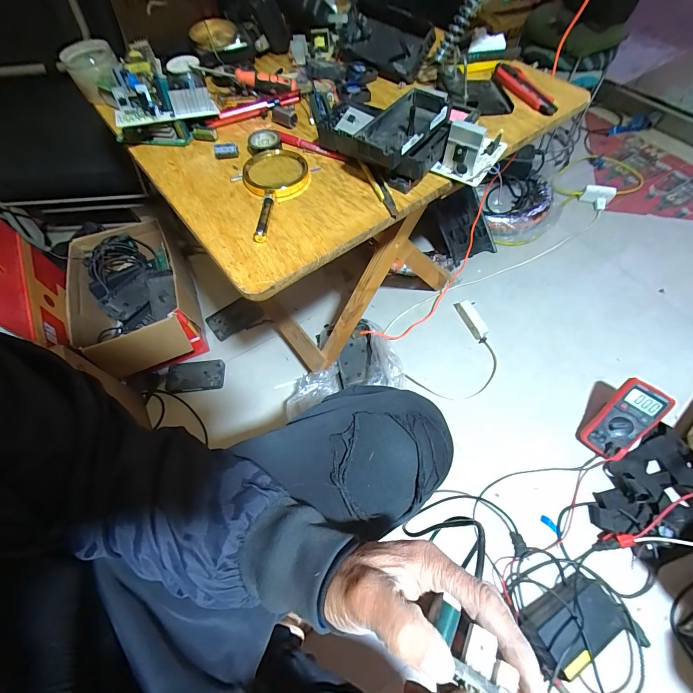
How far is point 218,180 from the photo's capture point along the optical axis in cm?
48.0

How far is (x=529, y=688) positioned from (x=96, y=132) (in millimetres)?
1173

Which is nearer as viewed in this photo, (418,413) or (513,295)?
(418,413)

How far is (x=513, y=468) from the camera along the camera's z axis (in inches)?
31.71

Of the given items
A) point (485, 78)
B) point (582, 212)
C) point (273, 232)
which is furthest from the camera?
point (582, 212)

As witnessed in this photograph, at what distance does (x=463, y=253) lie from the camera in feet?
3.40

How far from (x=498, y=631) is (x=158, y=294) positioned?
0.97 m

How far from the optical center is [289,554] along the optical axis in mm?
247

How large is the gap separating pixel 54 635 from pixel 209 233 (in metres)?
0.39

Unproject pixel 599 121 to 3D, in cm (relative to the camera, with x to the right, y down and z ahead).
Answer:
(104.9, -93.5, 139.9)

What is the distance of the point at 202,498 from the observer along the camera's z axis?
27.7cm

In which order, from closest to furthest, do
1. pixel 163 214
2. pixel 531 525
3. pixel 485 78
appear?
pixel 485 78 < pixel 531 525 < pixel 163 214

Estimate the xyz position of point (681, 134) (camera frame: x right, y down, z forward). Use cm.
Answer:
(128.3, -81.3, 129.2)

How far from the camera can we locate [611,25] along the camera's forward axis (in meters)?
0.92

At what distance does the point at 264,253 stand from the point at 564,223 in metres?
1.13

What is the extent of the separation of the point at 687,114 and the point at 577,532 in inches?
62.19

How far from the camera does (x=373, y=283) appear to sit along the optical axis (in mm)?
709

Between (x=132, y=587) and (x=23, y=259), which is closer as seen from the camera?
(x=132, y=587)

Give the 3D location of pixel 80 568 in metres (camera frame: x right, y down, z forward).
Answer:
(-0.218, 0.181, 0.275)

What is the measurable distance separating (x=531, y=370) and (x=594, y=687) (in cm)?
62.8

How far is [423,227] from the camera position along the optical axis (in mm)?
1190

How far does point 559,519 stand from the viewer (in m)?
0.73

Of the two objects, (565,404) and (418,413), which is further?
(565,404)
